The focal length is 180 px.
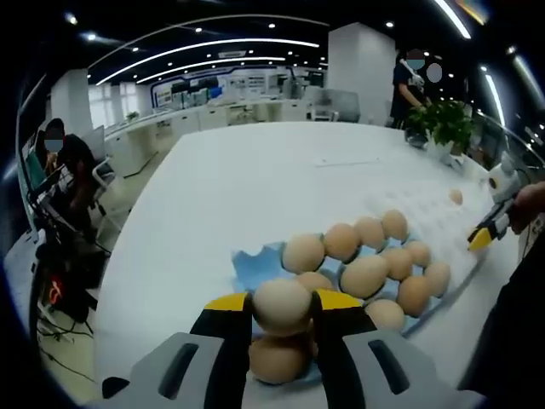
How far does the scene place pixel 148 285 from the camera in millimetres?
178

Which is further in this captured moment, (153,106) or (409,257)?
(153,106)

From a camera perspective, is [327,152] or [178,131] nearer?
[327,152]

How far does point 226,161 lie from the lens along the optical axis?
18.98 inches

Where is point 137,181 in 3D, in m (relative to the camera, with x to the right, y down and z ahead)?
(-2.164, -0.409, 2.134)

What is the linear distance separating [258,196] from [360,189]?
217mm

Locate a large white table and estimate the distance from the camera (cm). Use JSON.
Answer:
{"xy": [255, 179], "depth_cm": 39.3}

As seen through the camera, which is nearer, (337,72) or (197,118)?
(197,118)

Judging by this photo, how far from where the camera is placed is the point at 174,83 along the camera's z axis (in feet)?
12.737

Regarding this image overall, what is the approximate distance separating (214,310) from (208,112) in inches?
104.57

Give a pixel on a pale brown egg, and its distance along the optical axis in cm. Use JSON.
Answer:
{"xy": [280, 300], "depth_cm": 9.0}

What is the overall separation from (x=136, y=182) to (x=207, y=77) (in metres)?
4.058

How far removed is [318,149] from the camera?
556mm

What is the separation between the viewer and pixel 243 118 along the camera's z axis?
296.9 centimetres

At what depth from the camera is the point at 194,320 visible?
15.2 cm

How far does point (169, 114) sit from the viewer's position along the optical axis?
208.3cm

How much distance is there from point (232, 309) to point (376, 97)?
318.8 centimetres

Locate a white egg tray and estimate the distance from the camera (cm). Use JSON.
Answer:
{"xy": [426, 213], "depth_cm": 24.7}

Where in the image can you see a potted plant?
(444,123)

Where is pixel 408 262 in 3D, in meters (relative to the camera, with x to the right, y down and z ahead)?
(0.137, 0.058, 0.148)

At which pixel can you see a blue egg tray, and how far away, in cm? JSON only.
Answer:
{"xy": [255, 266], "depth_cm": 18.8}

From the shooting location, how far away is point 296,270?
170 mm
